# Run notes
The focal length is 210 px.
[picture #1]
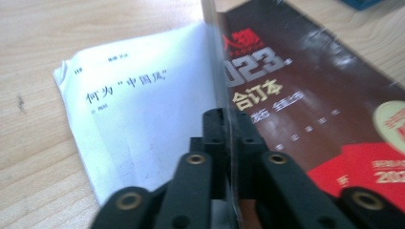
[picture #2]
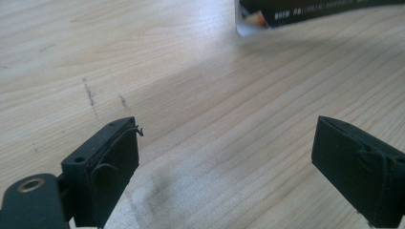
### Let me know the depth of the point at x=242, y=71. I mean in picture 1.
~15.2cm.

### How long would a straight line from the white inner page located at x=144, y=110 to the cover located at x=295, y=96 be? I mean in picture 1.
~10.3cm.

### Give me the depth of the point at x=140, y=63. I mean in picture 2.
~17.4cm.

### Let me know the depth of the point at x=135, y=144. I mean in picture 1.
~12.4cm.

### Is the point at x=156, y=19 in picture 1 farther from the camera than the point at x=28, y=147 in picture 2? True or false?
True.

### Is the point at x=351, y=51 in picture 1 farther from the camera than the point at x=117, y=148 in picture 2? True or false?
True.

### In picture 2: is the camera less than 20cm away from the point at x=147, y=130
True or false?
True.

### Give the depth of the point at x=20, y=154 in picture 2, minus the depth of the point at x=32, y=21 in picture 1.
-4.2cm.

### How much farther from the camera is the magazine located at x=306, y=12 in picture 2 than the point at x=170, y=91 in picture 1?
2.1cm.

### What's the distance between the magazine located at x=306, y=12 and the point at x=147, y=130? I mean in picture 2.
~14.8cm.

